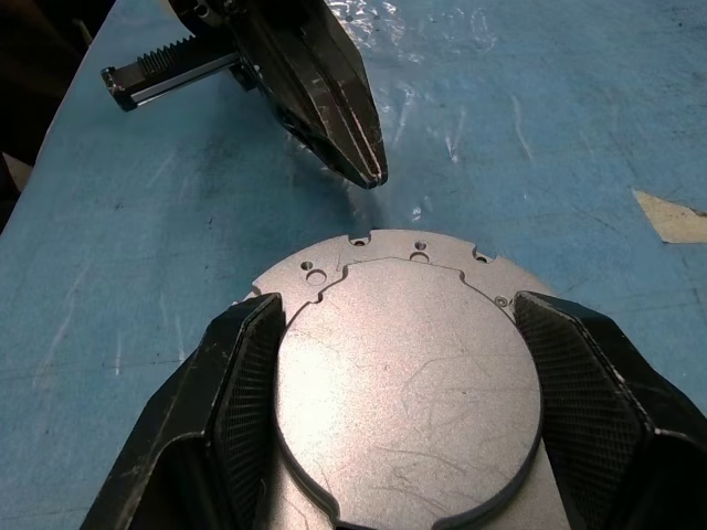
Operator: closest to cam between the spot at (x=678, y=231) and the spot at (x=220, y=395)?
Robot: The spot at (x=220, y=395) is in front.
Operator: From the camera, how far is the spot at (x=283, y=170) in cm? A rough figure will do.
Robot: Estimated at 19 cm.
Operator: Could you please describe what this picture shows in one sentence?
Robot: Two black, textured gripper fingers sit on either side of a scratched, rounded silver-grey metal part over a worn blue surface, with another black mechanical piece and some clear plastic near the top.
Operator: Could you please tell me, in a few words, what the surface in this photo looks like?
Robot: A scuffed, flat blue surface
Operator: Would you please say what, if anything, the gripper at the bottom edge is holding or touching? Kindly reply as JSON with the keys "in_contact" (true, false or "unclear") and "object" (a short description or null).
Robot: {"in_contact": true, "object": "flat, rounded silver-grey metal part with small holes and notches near its edge"}
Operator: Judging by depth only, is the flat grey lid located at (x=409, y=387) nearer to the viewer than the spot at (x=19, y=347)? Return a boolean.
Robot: true
